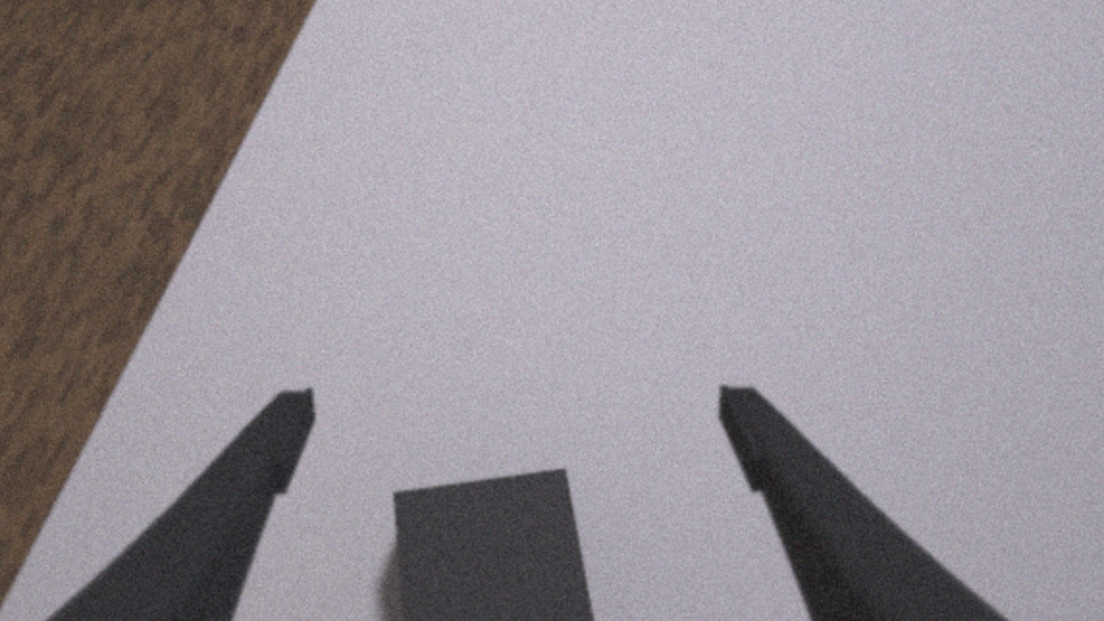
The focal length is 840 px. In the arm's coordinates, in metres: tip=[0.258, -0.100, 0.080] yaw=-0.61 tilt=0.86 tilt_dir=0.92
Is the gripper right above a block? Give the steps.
Block: pixel (494, 573)
Where the gripper would land if it went straight down: (495, 559)
Offset right in the picture ≈ 0.000 m
Offset up in the picture ≈ -0.004 m
Picture right, in the arm's axes = (cos(yaw), sin(yaw)) = (cos(-0.61), sin(-0.61)) = (0.820, -0.573)
Picture up, in the arm's axes = (-sin(yaw), cos(yaw)) = (0.573, 0.820)
Move = offset right · picture right + offset up · picture up = 0.000 · (0.820, -0.573) + (-0.004) · (0.573, 0.820) = (-0.002, -0.003) m
New position = tip + move = (0.258, -0.100) + (-0.002, -0.003) = (0.256, -0.103) m
Distance to move = √((-0.002)² + (-0.003)²) = 0.004 m
Lined up (within 0.02 m)? 0.004 < 0.02, so yes
